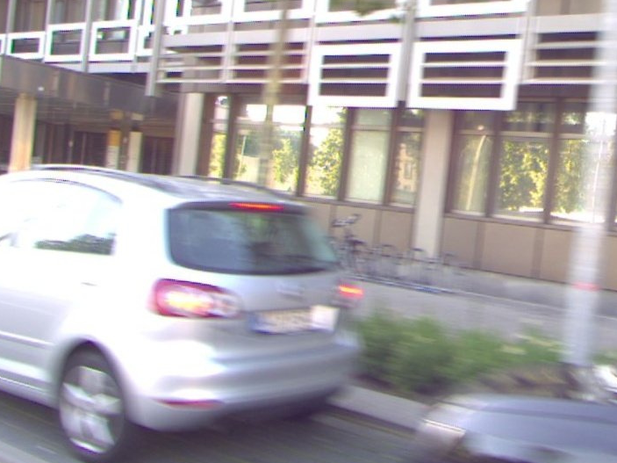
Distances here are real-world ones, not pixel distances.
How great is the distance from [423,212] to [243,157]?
5.84 meters

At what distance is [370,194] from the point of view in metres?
17.6

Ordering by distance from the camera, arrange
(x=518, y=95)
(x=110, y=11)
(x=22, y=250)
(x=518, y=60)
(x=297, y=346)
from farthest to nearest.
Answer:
1. (x=110, y=11)
2. (x=518, y=95)
3. (x=518, y=60)
4. (x=22, y=250)
5. (x=297, y=346)

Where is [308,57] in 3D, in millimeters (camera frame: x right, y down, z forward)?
(55, -3227, 17231)

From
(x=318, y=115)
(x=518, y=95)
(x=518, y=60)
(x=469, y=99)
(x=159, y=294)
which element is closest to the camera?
(x=159, y=294)

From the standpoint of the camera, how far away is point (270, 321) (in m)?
5.20

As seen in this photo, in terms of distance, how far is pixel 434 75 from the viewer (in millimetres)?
16143

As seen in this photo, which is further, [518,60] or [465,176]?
[465,176]

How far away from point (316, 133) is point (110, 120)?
10.2 m

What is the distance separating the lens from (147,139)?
28417mm

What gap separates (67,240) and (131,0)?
24033 mm

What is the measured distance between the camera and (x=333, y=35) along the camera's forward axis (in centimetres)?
1674

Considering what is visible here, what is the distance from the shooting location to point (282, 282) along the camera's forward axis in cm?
530

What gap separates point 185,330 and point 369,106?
11.4 m

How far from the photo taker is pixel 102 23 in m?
29.6

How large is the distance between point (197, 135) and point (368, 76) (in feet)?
17.8

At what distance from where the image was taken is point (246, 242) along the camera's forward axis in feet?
17.5

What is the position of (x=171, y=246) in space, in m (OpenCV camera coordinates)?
(-0.72, 0.08, 5.02)

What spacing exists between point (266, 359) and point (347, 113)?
13127 mm

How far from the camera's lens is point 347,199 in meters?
17.9

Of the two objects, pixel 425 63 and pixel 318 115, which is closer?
pixel 425 63

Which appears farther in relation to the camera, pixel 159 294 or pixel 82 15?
pixel 82 15

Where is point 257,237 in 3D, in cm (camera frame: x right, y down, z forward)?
(-28, 4, 533)
